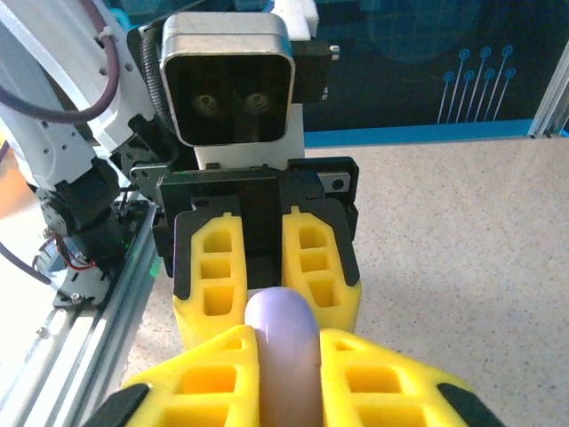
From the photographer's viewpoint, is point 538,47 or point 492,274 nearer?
point 492,274

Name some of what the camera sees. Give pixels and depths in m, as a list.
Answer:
- case (283,347): 0.086 m

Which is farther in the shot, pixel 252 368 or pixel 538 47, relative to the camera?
pixel 538 47

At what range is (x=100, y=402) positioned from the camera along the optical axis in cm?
35.5

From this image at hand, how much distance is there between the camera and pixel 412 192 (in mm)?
548

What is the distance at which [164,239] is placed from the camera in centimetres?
16.5

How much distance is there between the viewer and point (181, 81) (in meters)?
0.111

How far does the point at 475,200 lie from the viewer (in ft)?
1.724

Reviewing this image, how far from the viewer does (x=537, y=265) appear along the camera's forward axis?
1.417 feet

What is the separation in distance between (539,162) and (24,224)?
2.831 ft

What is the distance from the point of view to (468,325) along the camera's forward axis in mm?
382

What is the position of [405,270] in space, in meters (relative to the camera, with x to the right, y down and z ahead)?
(0.152, 0.068, 0.441)

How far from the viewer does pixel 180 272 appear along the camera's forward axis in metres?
0.122

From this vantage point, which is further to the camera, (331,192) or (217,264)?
(331,192)

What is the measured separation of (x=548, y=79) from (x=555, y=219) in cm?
32.5

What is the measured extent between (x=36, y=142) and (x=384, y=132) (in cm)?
59.2

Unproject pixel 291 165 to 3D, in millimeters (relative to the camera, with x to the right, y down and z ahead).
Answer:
(3, -25, 168)

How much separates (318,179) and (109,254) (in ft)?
1.367
